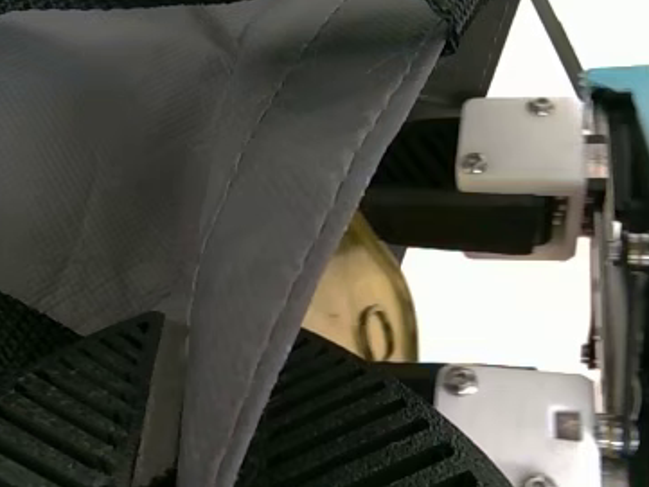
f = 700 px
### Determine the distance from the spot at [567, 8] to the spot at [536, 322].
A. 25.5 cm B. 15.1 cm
A. 25.5 cm

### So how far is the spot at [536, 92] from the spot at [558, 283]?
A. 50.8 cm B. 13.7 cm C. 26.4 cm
B. 13.7 cm

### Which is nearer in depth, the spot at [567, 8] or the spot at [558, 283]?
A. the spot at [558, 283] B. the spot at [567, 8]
A. the spot at [558, 283]

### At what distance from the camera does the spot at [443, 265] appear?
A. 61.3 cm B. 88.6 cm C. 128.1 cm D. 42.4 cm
D. 42.4 cm

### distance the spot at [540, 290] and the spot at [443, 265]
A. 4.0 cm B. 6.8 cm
B. 6.8 cm

